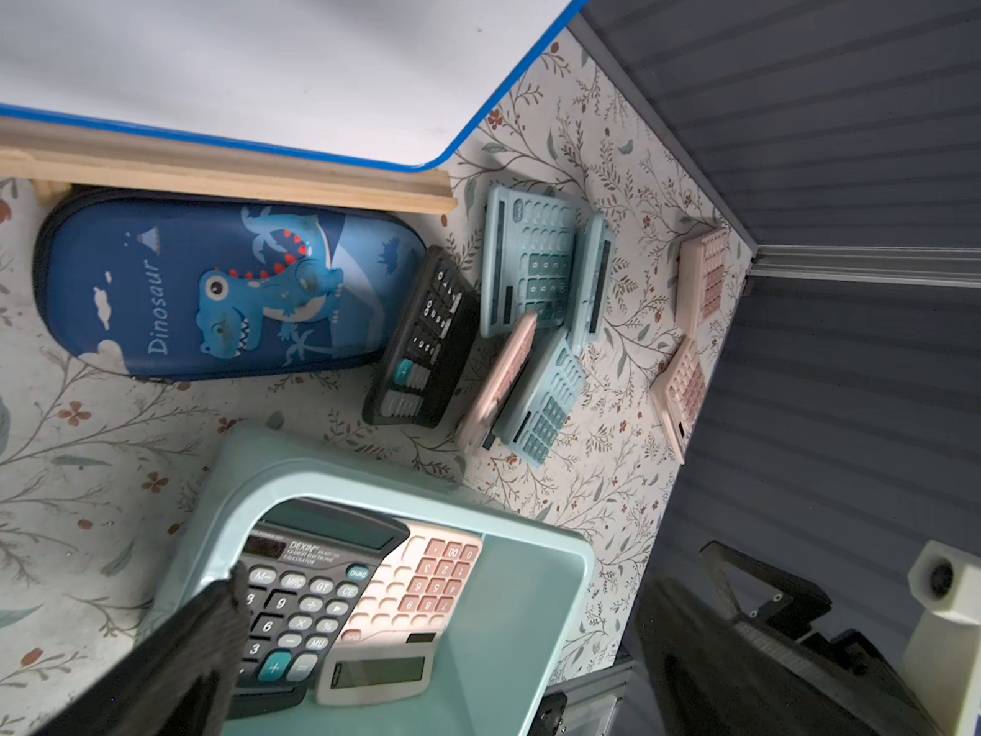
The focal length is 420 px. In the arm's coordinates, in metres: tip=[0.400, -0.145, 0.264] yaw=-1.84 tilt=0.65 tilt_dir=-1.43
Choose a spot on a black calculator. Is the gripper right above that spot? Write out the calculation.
Black calculator: pixel (315, 548)
Going straight down, the gripper lands at: (243, 380)
Gap right in the picture ≈ 0.026 m
Gap up in the picture ≈ -0.102 m
Picture right, in the arm's axes = (cos(yaw), sin(yaw)) = (cos(-1.84), sin(-1.84)) = (-0.266, -0.964)
Picture up, in the arm's axes = (-sin(yaw), cos(yaw)) = (0.964, -0.266)
Move = gap right · picture right + gap up · picture up = 0.026 · (-0.266, -0.964) + (-0.102) · (0.964, -0.266) = (-0.105, 0.002) m
New position = tip + move = (0.400, -0.145) + (-0.105, 0.002) = (0.295, -0.143) m
Length of the move = √((-0.105)² + 0.002²) = 0.105 m
Lined up (within 0.02 m)? 0.105 ≥ 0.02, so no
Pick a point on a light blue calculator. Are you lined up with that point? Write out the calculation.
Light blue calculator: pixel (531, 222)
Going straight down, the gripper lands at: (243, 380)
Gap right in the picture ≈ 0.254 m
Gap up in the picture ≈ 0.101 m
Picture right, in the arm's axes = (cos(yaw), sin(yaw)) = (cos(-1.84), sin(-1.84)) = (-0.266, -0.964)
Picture up, in the arm's axes = (-sin(yaw), cos(yaw)) = (0.964, -0.266)
Move = gap right · picture right + gap up · picture up = 0.254 · (-0.266, -0.964) + 0.101 · (0.964, -0.266) = (0.030, -0.272) m
New position = tip + move = (0.400, -0.145) + (0.030, -0.272) = (0.430, -0.417) m
Length of the move = √(0.030² + (-0.272)²) = 0.274 m
Lined up (within 0.02 m)? 0.274 ≥ 0.02, so no
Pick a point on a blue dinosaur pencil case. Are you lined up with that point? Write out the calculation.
Blue dinosaur pencil case: pixel (183, 287)
Going straight down, the gripper lands at: (243, 380)
Gap right in the picture ≈ -0.027 m
Gap up in the picture ≈ 0.058 m
Picture right, in the arm's axes = (cos(yaw), sin(yaw)) = (cos(-1.84), sin(-1.84)) = (-0.266, -0.964)
Picture up, in the arm's axes = (-sin(yaw), cos(yaw)) = (0.964, -0.266)
Move = gap right · picture right + gap up · picture up = -0.027 · (-0.266, -0.964) + 0.058 · (0.964, -0.266) = (0.063, 0.011) m
New position = tip + move = (0.400, -0.145) + (0.063, 0.011) = (0.463, -0.134) m
Length of the move = √(0.063² + 0.011²) = 0.064 m
Lined up (within 0.02 m)? 0.064 ≥ 0.02, so no
